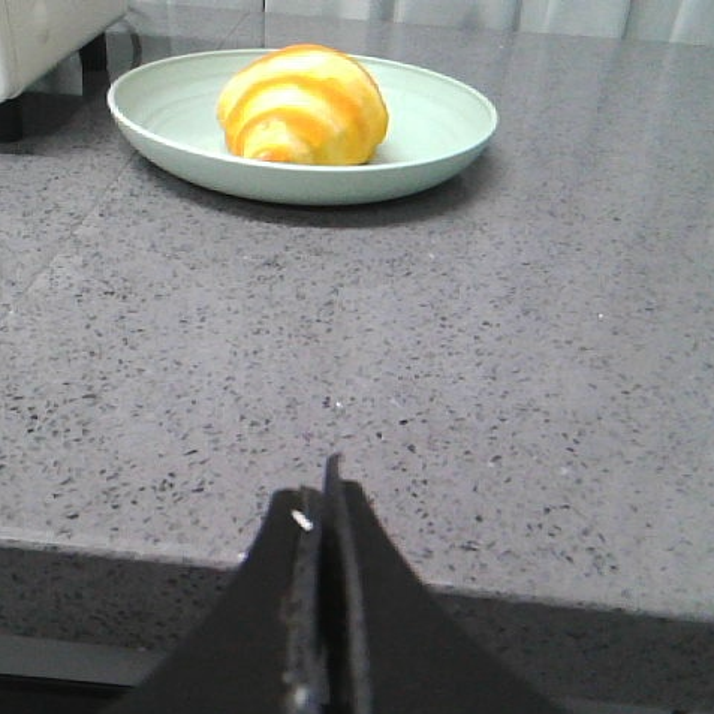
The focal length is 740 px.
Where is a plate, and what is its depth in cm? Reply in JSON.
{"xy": [162, 104], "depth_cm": 40.2}
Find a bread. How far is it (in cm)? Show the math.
Location: (304, 105)
Edges: (217, 104), (383, 104)
Span in the image = 383 - 217 = 166 px
Physical span ~ 7.9 cm
Depth = focal length * physical span / span in the image = 740 * 7.9 / 166 = 35.2 cm
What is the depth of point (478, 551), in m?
0.178
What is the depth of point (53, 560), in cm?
17.5
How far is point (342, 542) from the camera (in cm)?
9.3
